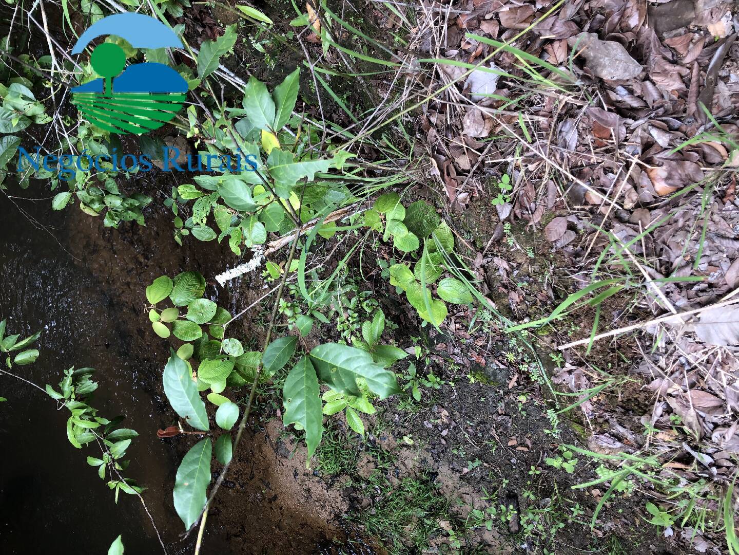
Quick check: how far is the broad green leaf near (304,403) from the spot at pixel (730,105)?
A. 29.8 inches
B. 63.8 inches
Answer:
A
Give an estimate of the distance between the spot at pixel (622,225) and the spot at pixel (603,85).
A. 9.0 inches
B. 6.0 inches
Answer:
A
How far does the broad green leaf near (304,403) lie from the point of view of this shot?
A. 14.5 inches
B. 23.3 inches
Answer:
B
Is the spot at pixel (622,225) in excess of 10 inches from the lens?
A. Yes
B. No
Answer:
A
